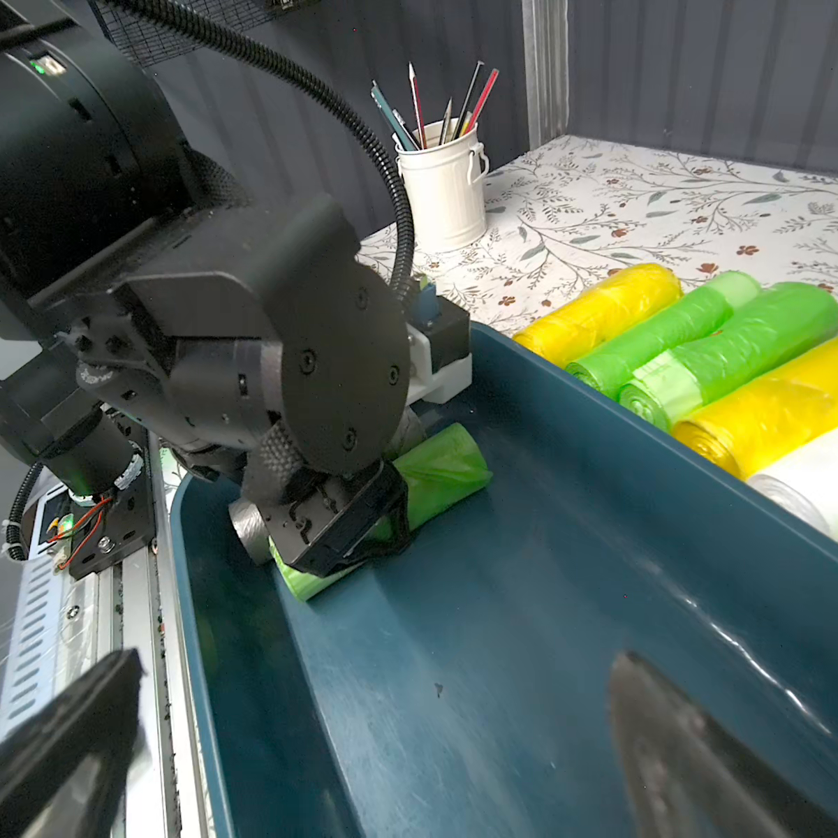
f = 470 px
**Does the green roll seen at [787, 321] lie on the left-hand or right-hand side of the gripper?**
right

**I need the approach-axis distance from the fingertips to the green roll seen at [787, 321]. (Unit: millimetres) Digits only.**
237

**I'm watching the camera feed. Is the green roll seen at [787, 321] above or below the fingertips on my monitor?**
above

